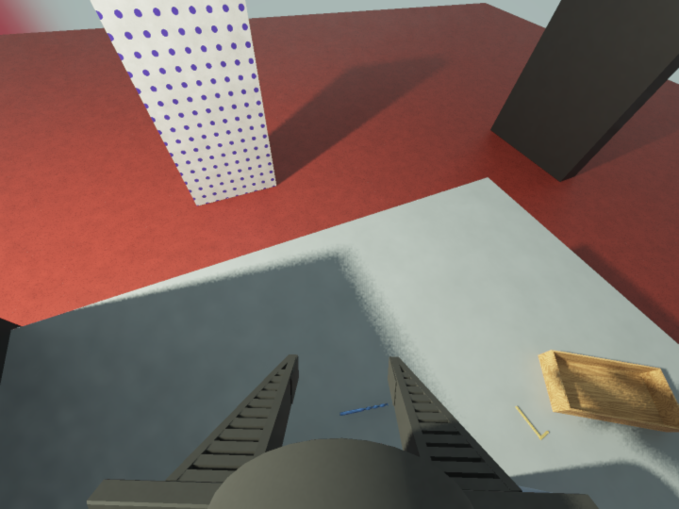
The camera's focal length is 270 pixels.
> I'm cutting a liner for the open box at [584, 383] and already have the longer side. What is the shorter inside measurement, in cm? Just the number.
6.9
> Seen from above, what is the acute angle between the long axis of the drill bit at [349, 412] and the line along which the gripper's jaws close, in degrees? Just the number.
12
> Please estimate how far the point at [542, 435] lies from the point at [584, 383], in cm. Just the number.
10.8
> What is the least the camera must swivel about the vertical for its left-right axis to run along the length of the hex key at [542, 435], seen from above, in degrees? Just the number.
61
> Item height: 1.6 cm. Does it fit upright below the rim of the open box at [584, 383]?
yes
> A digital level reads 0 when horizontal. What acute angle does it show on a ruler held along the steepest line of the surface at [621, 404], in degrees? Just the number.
0
